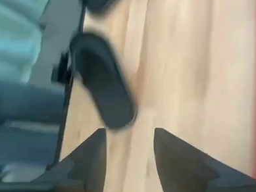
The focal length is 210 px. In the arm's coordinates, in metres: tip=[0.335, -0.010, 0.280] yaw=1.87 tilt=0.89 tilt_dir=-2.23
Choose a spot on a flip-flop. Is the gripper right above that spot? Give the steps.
Flip-flop: at (101, 77)
Going straight down, the gripper lands at: (224, 158)
Gap right in the picture: about -0.220 m
Gap up in the picture: about 0.180 m
Picture right, in the arm's axes = (cos(yaw), sin(yaw)) = (cos(1.87), sin(1.87)) = (-0.295, 0.956)
Picture up, in the arm's axes = (-sin(yaw), cos(yaw)) = (-0.956, -0.295)
Move = gap right * picture right + gap up * picture up = -0.220 * (-0.295, 0.956) + 0.180 * (-0.956, -0.295) = (-0.107, -0.263) m
Goal = tip + move = (0.335, -0.010) + (-0.107, -0.263) = (0.228, -0.273) m
Distance to move = sqrt((-0.107)^2 + (-0.263)^2) = 0.284 m
Lined up (within 0.02 m)? 0.284 >= 0.02, so no
